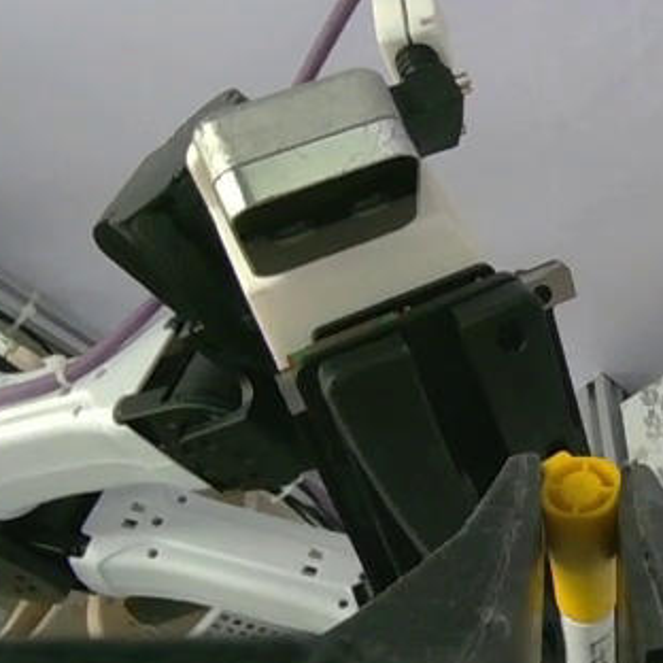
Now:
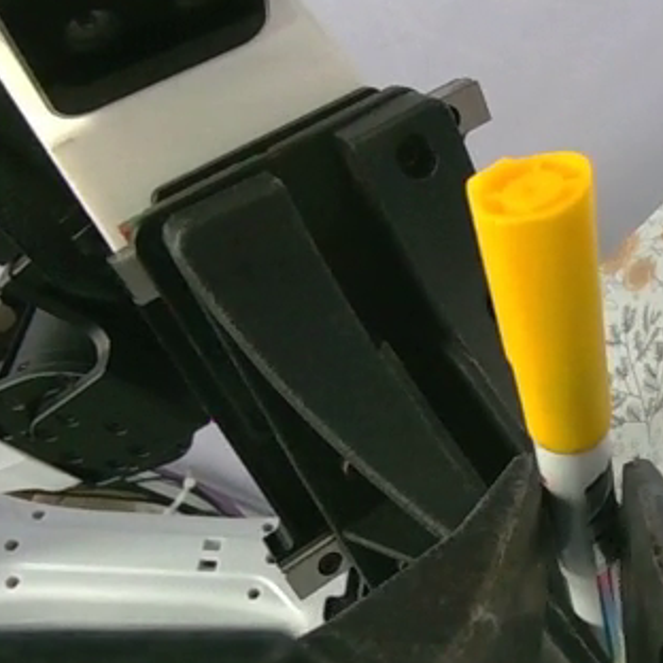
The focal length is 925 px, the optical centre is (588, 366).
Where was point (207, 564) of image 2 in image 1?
[309, 569]
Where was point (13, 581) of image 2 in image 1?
[153, 552]
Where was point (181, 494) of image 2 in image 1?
[291, 489]
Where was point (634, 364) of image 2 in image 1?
out of view
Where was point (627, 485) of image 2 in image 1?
on the gripper
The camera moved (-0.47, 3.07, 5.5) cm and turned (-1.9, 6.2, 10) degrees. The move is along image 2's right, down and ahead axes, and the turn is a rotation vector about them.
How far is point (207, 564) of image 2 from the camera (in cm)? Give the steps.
In image 1: (309, 569)
Lens distortion: small
Corrected for the turn = (309, 569) rotated by (1.9, -6.2, -10) degrees = (238, 600)
Disparity in y = 600 − 564 = 36 px
Pixels from centre = 600 − 366 = 234 px
Depth = (focal length × move down − pixels from centre × move ahead) / disparity = (925 × 3.07 − 234 × 5.5) / 36 = (2839.75 − 1287) / 36 = 1552.75 / 36 = 43.1 cm
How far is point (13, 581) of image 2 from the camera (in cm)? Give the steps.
In image 1: (153, 552)
Lens distortion: too large to triangulate
Depth ≈ 42.0 cm
